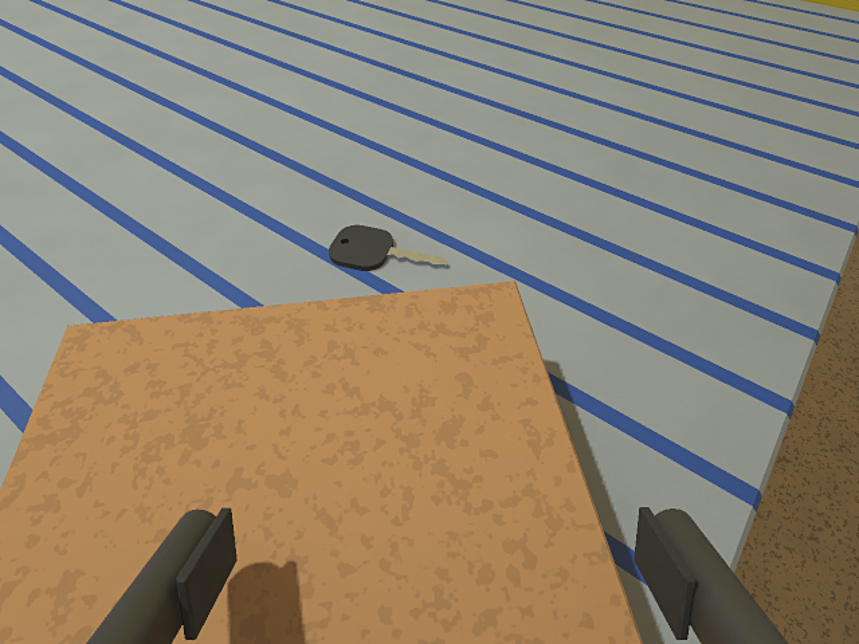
Pointing the fingers straight at the key calls for a shift of 27 mm to the left and 38 mm up.
The TCP must translate sideways to align with the box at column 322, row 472, by 27 mm to the left.
The gap from the gripper tips to the surface at column 266, row 167 is around 239 mm.
The lateral shift required before the jaws line up with the surface at column 0, row 399 is 155 mm to the left.
